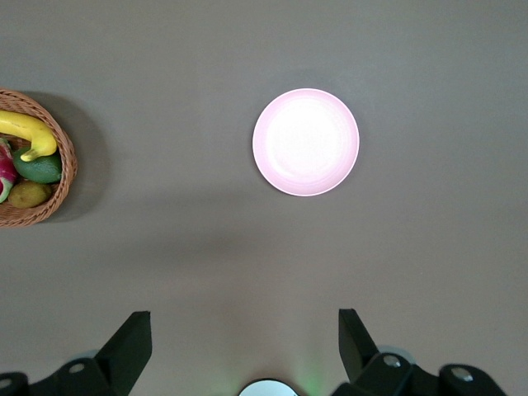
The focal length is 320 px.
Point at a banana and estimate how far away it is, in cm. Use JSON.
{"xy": [29, 134], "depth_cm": 53.0}
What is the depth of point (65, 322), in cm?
68.8
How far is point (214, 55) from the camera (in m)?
0.584
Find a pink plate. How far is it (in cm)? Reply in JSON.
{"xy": [305, 143], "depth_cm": 60.7}
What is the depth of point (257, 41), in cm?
57.9
